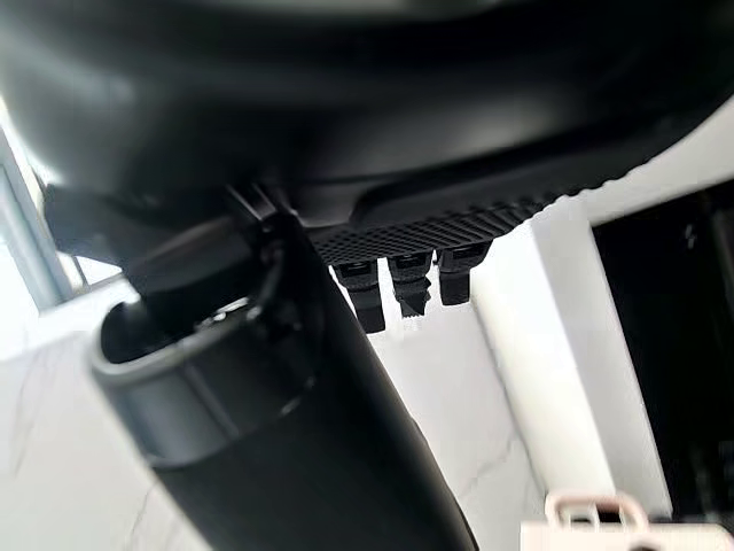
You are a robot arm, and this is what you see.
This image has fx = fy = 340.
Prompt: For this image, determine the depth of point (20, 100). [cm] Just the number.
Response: 4.3

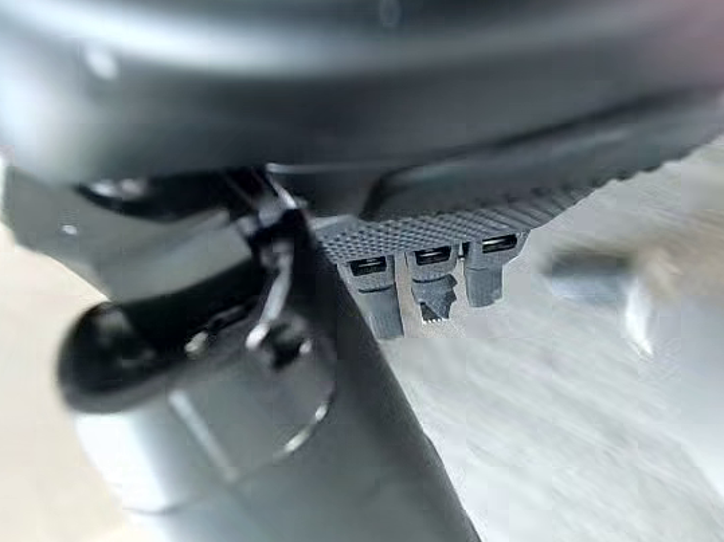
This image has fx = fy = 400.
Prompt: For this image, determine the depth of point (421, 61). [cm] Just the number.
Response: 4.7

